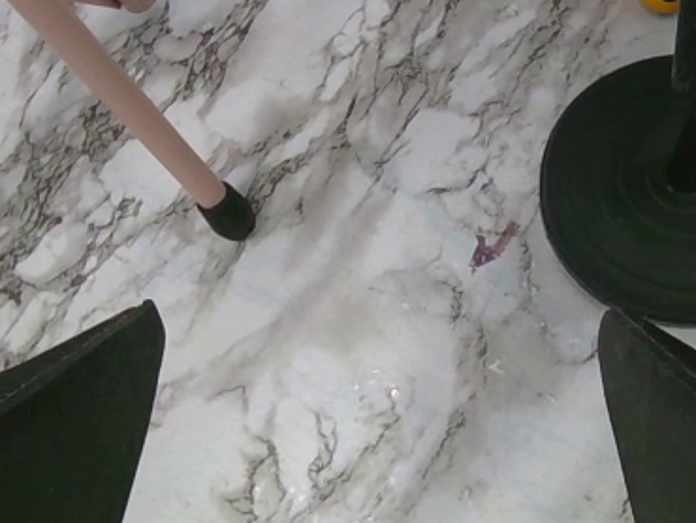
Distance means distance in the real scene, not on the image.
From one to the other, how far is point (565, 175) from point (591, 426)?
0.102 meters

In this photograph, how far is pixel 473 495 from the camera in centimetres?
29.6

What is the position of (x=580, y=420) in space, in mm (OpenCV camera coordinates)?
(93, 64, 291)

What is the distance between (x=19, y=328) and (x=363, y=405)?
0.171m

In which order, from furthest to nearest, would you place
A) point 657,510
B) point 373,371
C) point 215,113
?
point 215,113
point 373,371
point 657,510

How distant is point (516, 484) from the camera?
11.52 inches

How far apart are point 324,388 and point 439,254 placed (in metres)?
0.075

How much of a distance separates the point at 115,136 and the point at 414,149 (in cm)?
15.0

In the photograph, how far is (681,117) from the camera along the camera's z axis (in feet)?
0.944

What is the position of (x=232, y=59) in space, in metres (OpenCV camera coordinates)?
(-0.056, -0.100, 0.365)

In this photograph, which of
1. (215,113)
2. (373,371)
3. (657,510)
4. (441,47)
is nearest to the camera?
(657,510)

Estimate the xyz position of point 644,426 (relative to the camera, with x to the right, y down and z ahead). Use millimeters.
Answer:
(49, 27, 120)

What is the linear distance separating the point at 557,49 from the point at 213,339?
0.665 ft

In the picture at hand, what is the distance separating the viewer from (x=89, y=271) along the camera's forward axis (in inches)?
14.14

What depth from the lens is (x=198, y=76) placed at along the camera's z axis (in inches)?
14.45

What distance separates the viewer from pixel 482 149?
12.74 inches

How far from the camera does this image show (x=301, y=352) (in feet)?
1.068

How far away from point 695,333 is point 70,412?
0.250m

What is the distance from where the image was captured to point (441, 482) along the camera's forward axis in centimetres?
30.0

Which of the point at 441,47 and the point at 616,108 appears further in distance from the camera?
the point at 441,47

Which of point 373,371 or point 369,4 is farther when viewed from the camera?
point 369,4

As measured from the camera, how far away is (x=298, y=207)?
34.0cm
